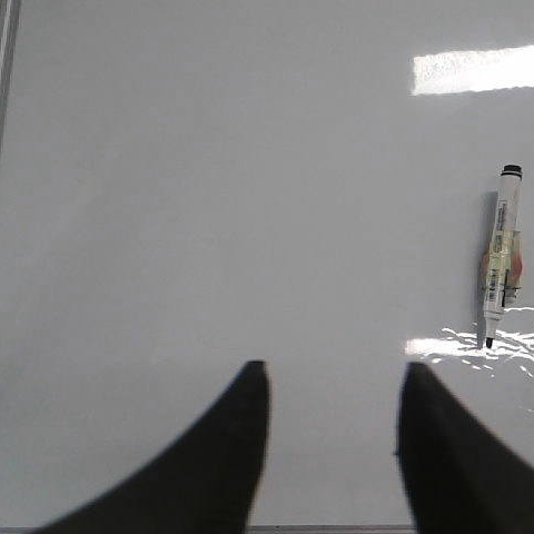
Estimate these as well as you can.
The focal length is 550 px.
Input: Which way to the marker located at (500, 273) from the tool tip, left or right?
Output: right
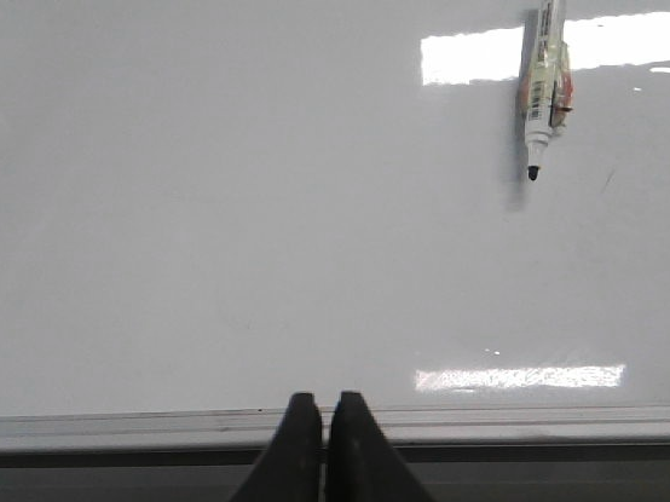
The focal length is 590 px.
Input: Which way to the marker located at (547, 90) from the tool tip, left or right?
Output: right
